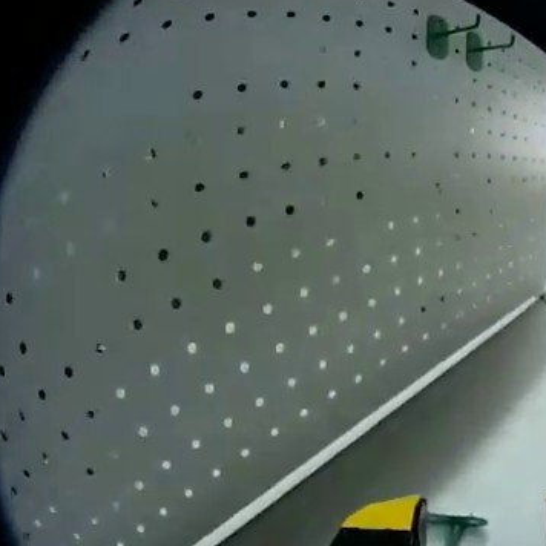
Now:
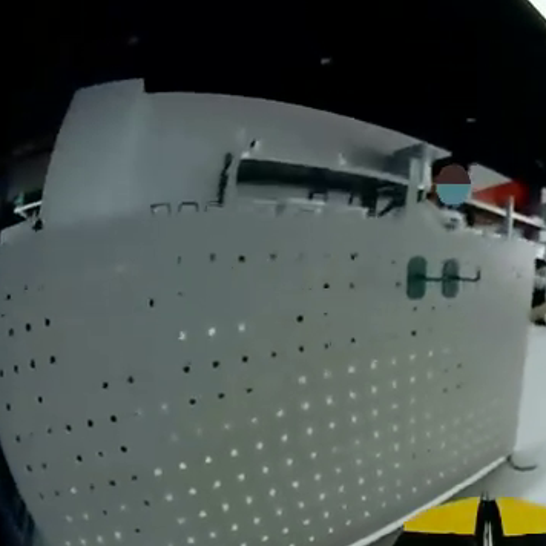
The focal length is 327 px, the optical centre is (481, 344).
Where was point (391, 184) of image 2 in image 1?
hidden
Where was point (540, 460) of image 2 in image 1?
out of view
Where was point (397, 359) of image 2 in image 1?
[417, 122]
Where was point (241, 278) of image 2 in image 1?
[216, 4]
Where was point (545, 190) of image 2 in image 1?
hidden
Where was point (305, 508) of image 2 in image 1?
[288, 354]
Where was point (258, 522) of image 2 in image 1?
[212, 390]
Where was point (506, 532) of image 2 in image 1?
on the gripper
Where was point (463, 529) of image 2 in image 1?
on the gripper
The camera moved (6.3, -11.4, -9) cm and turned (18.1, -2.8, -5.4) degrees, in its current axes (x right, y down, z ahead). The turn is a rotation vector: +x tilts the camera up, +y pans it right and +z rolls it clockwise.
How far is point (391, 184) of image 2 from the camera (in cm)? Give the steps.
Match in image 1: hidden, so can't triangulate
Depth: about 259.0 cm
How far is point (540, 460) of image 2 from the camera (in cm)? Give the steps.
Match in image 1: out of view, so can't triangulate
Depth: about 56.7 cm
